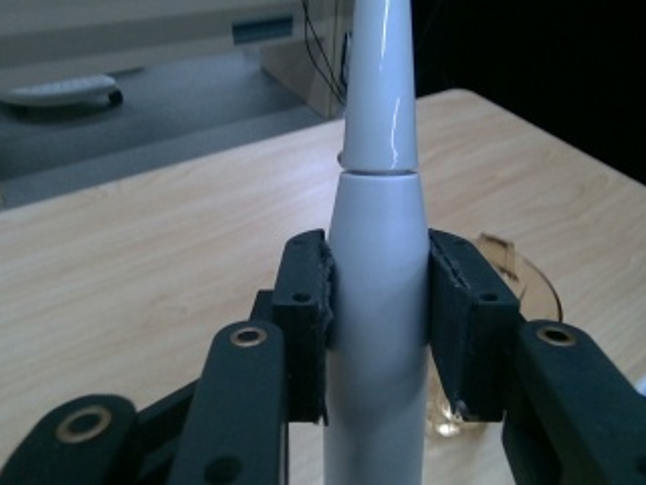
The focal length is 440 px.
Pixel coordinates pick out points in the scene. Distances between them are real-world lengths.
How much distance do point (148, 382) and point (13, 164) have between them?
146.0 centimetres

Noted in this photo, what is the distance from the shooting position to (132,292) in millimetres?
337

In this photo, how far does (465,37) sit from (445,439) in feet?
3.750

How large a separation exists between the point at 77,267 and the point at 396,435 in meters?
0.332

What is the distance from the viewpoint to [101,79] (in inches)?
64.05

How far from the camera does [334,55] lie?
61.09 inches

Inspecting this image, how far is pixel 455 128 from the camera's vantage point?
0.544m

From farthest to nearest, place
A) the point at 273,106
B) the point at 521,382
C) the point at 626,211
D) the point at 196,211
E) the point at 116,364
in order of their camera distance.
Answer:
the point at 273,106, the point at 626,211, the point at 196,211, the point at 116,364, the point at 521,382

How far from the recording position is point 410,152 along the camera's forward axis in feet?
0.306

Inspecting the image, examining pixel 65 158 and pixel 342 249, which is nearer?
pixel 342 249

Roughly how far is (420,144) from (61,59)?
1094mm

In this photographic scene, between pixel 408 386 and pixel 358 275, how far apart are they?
2.8cm

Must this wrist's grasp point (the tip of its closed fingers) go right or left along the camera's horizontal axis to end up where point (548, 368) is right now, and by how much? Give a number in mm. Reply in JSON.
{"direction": "right", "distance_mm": 21}

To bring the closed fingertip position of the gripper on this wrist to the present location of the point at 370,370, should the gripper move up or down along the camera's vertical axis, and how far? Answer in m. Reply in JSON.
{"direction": "down", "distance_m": 0.020}

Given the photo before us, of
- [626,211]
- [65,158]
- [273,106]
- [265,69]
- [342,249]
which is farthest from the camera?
[265,69]

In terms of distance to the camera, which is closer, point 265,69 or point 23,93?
point 23,93

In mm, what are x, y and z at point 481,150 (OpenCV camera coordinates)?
(186, -108, 510)

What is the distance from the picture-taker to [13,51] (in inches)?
43.05

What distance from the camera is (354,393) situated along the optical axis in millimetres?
97

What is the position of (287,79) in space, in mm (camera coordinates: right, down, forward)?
(-148, -682, 1838)

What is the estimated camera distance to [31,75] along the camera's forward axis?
114.9 cm

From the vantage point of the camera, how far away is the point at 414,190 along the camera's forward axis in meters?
0.094

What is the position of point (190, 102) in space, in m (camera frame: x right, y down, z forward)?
(-0.522, -0.555, 1.736)

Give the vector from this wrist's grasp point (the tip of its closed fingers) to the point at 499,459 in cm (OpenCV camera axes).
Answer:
(9.4, 12.2, 14.4)

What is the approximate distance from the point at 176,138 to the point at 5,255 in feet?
4.188

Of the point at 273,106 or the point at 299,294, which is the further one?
the point at 273,106

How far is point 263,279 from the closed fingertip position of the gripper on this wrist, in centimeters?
24.6
